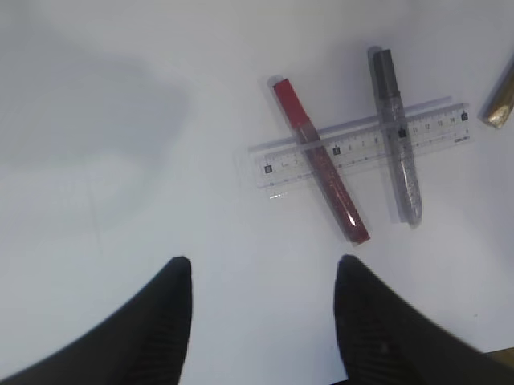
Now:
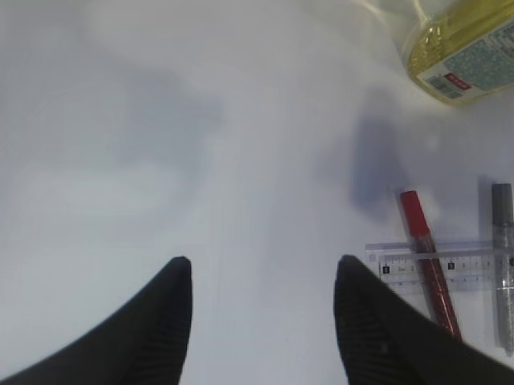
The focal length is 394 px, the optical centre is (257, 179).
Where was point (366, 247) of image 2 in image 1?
[249, 150]
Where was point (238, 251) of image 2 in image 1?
[102, 183]
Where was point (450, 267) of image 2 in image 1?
[335, 152]
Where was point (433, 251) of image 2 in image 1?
[316, 139]
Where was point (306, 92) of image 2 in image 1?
out of view
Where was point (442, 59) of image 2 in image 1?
out of view
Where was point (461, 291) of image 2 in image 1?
[352, 174]
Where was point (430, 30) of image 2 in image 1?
out of view
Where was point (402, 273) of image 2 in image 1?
[286, 168]
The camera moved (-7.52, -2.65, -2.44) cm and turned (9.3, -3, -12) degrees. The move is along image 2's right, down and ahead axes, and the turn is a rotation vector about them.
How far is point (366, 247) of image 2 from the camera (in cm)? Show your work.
In image 1: (249, 150)
Lens distortion: small
Corrected for the turn = (249, 150) rotated by (-9.3, 3, 12) degrees = (269, 215)
Shift in x = 269 - 366 = -97 px
Pixels from centre = 269 - 257 = 12 px
Depth = (focal length * move right - pixels from centre * move ahead) / shift = (394 * (-7.52) - 12 * (-2.44)) / (-97) = (-2962.88 - (-29.28)) / (-97) = -2933.6 / (-97) = 30.2 cm
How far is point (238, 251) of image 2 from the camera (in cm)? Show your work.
In image 1: (102, 183)
Lens distortion: small
Corrected for the turn = (102, 183) rotated by (-9.3, 3, 12) degrees = (120, 216)
Shift in x = 120 - 238 = -118 px
Pixels from centre = 120 - 257 = -137 px
Depth = (focal length * move right - pixels from centre * move ahead) / shift = (394 * (-7.52) - (-137) * (-2.44)) / (-118) = (-2962.88 - 334.28) / (-118) = -3297.16 / (-118) = 27.9 cm
